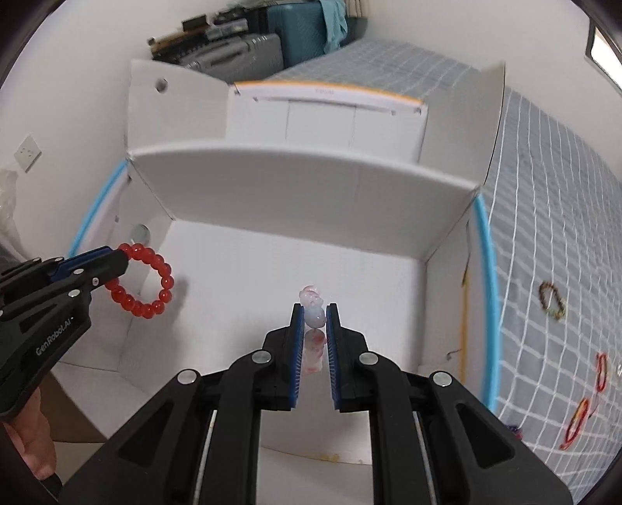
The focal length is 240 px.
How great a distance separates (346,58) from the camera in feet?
2.104

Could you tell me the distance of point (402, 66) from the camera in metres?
0.607

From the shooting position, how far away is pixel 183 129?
0.254 meters

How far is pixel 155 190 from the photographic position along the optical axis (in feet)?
0.738

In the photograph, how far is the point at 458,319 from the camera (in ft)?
0.475

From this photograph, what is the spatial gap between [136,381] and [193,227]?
204 millimetres

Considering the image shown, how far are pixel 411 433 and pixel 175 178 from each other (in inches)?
10.22

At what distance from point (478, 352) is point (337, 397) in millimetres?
98

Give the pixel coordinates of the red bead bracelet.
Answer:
(143, 281)

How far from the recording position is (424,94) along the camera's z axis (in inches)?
20.35

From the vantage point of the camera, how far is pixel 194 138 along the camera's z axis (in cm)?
28.5

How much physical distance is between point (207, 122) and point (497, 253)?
0.465m

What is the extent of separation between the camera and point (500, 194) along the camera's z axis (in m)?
0.319

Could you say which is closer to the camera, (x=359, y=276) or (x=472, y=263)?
(x=472, y=263)

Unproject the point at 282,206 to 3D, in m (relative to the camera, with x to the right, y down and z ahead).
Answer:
(-0.032, -0.043, 0.217)

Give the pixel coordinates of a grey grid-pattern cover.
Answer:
[544, 202]

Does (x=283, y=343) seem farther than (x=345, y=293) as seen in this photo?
No

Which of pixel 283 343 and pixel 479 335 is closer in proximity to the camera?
pixel 283 343

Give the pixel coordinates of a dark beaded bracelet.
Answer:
[551,300]

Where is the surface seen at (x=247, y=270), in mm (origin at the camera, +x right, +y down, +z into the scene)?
(-73, 18, 245)
